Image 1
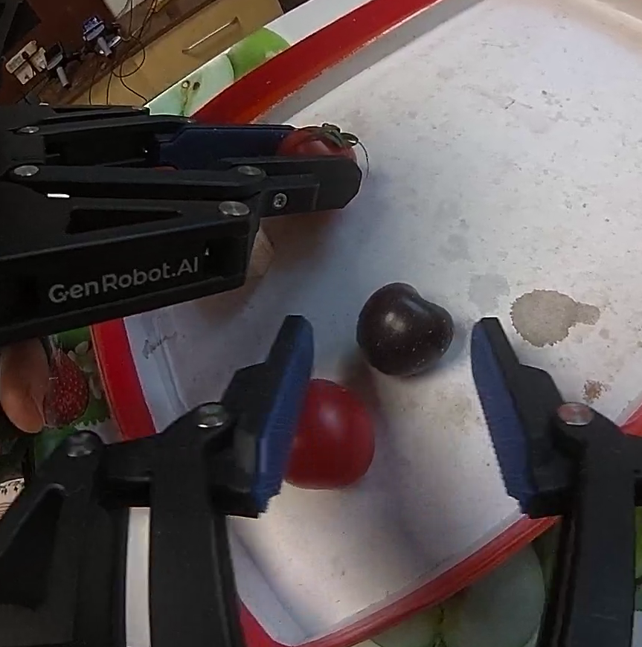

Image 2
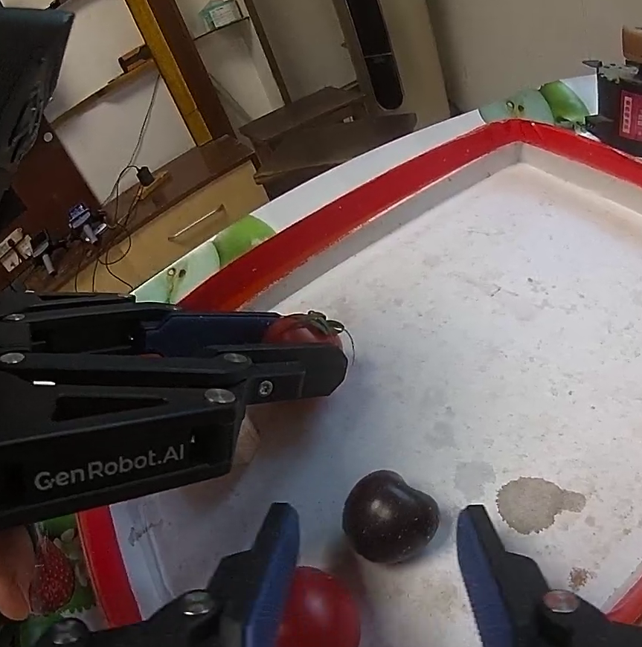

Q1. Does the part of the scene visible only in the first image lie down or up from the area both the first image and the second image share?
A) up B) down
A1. B) down

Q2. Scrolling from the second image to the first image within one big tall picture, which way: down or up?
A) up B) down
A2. B) down

